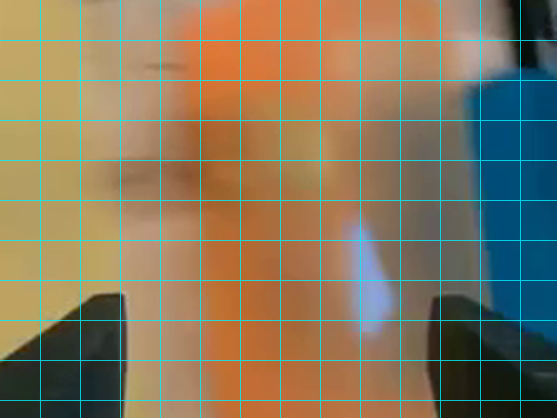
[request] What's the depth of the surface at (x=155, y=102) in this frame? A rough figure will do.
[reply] 12 inches
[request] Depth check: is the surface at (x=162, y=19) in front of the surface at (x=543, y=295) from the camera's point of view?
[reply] yep
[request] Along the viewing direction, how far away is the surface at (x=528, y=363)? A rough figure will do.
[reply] 3 inches
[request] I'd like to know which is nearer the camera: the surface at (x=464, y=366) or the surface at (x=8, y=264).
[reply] the surface at (x=464, y=366)
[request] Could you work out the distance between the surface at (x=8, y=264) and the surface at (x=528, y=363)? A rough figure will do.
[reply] 7 inches
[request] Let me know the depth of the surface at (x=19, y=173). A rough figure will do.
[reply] 9 inches
